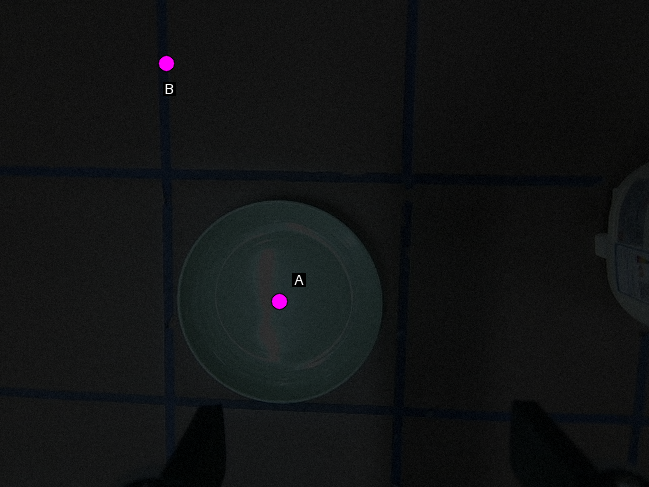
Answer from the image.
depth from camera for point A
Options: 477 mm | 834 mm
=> 477 mm
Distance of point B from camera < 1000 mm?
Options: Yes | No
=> Yes
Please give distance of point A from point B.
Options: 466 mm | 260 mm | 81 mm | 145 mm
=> 260 mm
